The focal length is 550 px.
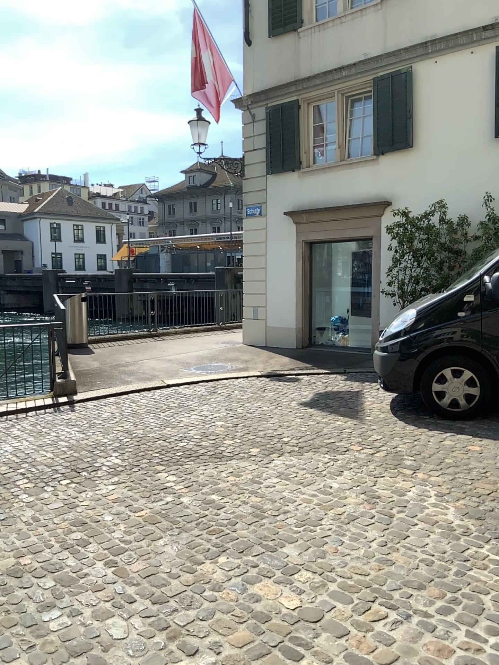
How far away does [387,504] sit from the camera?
3.49 m

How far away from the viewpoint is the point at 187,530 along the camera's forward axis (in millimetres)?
3219

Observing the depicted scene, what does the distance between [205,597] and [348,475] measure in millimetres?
1735

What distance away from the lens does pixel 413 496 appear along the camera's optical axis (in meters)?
3.60

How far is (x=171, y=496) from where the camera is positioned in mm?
3730

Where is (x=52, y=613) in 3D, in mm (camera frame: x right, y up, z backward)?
(-882, -1256, -2457)

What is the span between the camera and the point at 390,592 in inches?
98.8

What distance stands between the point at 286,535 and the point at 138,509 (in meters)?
1.02

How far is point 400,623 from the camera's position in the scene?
2.28 m

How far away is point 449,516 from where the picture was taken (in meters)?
3.29

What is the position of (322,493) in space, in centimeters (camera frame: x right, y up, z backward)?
(48, -108, -368)

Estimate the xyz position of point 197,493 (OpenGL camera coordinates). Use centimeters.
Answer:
(-36, -111, -376)

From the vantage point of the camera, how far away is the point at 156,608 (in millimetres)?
2459

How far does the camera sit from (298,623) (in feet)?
7.59
